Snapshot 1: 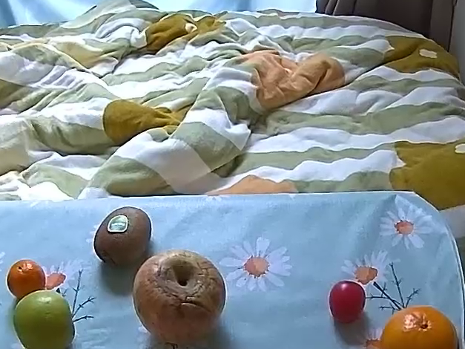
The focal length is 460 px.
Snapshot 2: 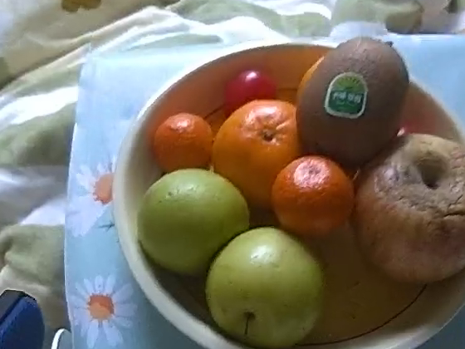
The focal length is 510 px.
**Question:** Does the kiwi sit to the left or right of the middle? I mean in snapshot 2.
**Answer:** right

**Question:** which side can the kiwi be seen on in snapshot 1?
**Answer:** left

